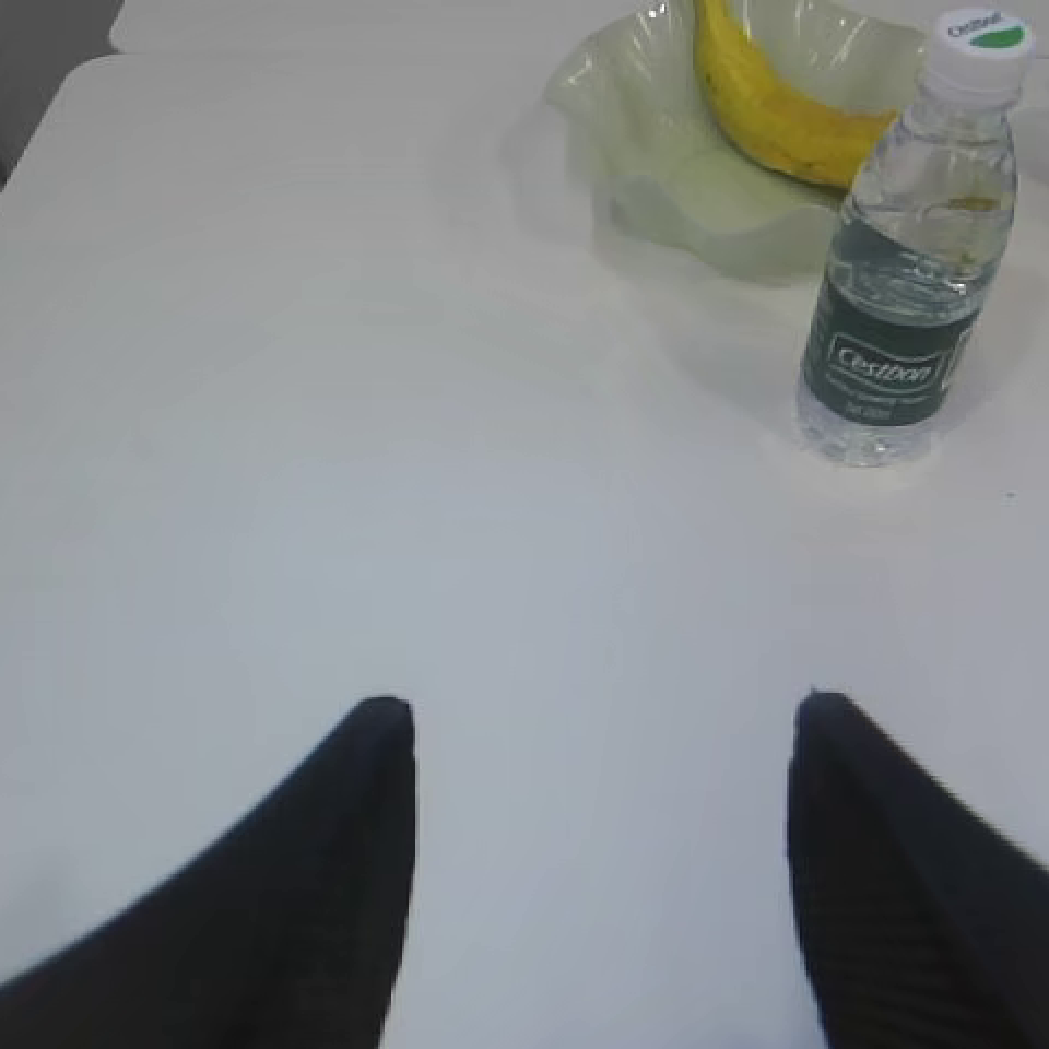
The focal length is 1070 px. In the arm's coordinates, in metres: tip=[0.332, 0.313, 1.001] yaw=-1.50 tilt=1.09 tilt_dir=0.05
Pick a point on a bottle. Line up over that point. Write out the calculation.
Bottle: pixel (903, 265)
Where the gripper would land: below the picture
Gap right in the picture: about 0.114 m
Gap up in the picture: about 0.255 m
Picture right, in the arm's axes = (cos(yaw), sin(yaw)) = (cos(-1.50), sin(-1.50)) = (0.071, -0.997)
Picture up, in the arm's axes = (-sin(yaw), cos(yaw)) = (0.997, 0.071)
Move = gap right * picture right + gap up * picture up = 0.114 * (0.071, -0.997) + 0.255 * (0.997, 0.071) = (0.262, -0.096) m
Goal = tip + move = (0.332, 0.313) + (0.262, -0.096) = (0.594, 0.217) m
Length of the move = sqrt(0.262^2 + (-0.096)^2) = 0.279 m
Lined up before moving (within 0.02 m)? 0.279 >= 0.02, so no
